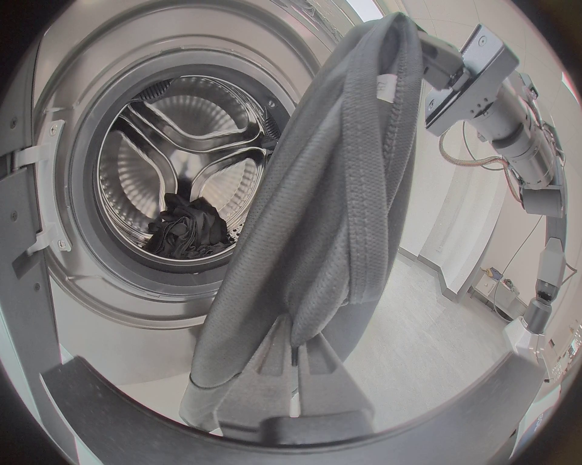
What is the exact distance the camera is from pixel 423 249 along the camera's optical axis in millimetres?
1932

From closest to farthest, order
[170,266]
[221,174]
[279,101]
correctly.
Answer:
[279,101], [170,266], [221,174]

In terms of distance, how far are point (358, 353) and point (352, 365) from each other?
2.72 inches

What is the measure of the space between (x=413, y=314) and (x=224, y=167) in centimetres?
127.6

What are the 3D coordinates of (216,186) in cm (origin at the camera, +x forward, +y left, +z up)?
(43.5, 22.4, 13.5)

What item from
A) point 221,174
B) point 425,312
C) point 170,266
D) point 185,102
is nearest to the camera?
point 170,266

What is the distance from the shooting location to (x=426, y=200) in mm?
1664

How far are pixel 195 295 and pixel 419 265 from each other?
8.429 feet

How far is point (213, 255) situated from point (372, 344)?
71.1 cm

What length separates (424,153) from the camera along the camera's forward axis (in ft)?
5.071

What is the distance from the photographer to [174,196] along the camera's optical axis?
0.300 m

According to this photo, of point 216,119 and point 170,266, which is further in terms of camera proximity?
point 216,119

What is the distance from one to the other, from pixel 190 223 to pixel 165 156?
0.644 feet

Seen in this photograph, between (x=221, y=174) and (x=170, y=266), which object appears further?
(x=221, y=174)

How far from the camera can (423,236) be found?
1762mm

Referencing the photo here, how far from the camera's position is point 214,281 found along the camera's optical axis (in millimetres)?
236

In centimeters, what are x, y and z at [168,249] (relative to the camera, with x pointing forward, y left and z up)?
(25.2, 23.3, -3.4)

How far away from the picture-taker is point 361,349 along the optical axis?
0.508 metres

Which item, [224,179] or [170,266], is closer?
[170,266]

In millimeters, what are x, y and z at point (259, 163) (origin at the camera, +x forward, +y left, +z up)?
(497, 106, 232)

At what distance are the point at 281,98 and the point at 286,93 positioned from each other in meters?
0.012

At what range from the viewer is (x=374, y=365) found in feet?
1.440

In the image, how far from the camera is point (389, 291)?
0.976m
